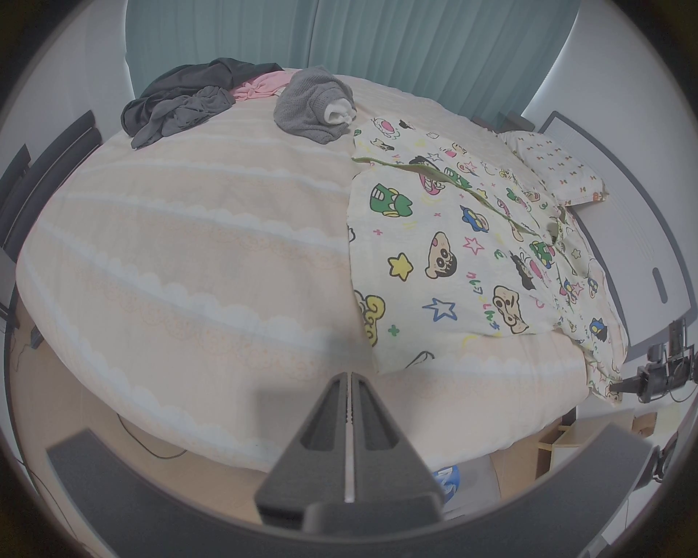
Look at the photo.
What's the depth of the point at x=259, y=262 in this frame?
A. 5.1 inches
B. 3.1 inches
A
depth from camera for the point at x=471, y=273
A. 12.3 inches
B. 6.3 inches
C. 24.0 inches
B
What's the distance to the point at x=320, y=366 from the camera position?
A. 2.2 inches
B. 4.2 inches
B
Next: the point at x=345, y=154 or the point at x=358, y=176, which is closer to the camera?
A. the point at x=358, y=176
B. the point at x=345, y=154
A
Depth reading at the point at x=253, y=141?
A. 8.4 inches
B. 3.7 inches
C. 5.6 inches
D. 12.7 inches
A
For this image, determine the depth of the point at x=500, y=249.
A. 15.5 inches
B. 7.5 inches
B
